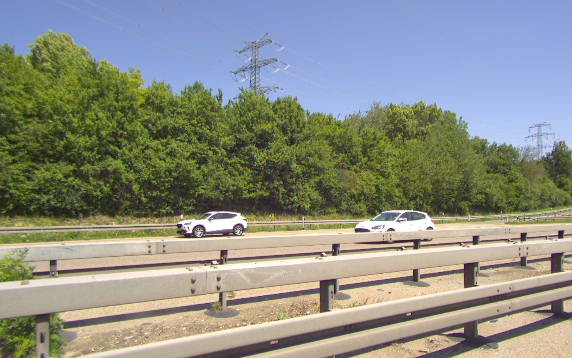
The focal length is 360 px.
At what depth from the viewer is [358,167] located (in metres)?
46.3

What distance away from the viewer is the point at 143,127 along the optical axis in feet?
92.9

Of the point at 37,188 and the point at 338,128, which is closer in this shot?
the point at 37,188

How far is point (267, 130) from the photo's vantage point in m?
34.1

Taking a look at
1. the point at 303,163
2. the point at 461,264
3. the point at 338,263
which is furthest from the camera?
the point at 303,163

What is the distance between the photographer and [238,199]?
3267 centimetres

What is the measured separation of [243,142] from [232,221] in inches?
559

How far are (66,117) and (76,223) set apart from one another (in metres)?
7.80

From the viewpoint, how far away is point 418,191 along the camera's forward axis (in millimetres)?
50546

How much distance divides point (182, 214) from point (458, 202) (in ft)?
155

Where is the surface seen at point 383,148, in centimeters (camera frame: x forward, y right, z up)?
(4852, 1273, 378)

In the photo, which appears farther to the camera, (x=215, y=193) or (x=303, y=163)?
(x=303, y=163)

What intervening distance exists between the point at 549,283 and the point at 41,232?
21.7 metres

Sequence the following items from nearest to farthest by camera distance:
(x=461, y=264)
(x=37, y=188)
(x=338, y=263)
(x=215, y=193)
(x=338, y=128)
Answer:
(x=461, y=264) → (x=338, y=263) → (x=37, y=188) → (x=215, y=193) → (x=338, y=128)

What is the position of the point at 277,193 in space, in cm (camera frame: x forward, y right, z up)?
(3436, -83, -135)

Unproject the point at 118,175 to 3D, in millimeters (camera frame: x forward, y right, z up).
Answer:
(24976, -11752, 246)

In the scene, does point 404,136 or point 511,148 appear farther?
point 511,148

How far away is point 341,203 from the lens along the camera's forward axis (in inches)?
1617

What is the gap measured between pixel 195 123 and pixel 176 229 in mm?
11376

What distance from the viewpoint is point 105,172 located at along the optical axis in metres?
25.3

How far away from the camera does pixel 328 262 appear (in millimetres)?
5943

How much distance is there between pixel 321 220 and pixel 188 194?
11853 millimetres

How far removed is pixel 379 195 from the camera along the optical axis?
45228mm
